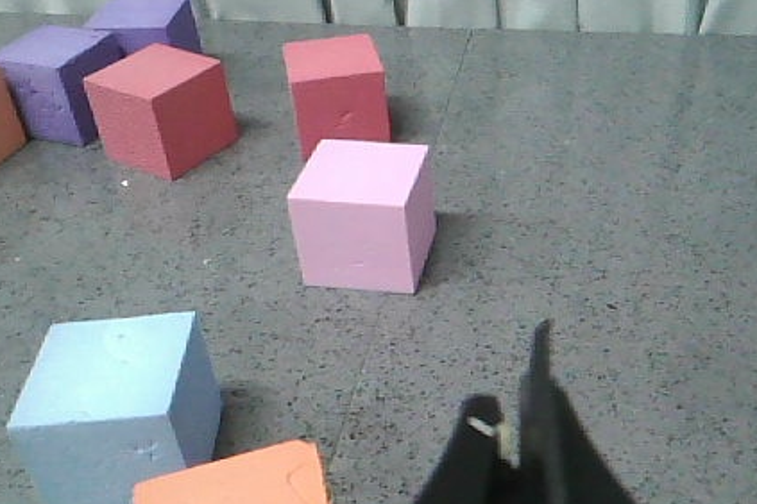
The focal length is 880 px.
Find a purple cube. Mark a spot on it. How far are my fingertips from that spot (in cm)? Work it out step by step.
Where the fingertips would meet: at (523, 460), depth ≈ 11.7 cm
Purple cube: at (47, 65), depth ≈ 58.0 cm
Forward = object depth - fingertip depth = 58.0 - 11.7 = 46.3 cm
Right of the fingertips ≈ -29.9 cm
Down from the fingertips ≈ -13.2 cm
Straight-line distance = sqrt(forward^2 + right^2 + down^2) = sqrt(46.3^2 + (-29.9)^2 + (-13.2)^2) = 56.7 cm
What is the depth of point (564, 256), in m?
0.509
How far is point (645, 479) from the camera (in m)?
0.382
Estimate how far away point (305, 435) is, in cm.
40.5
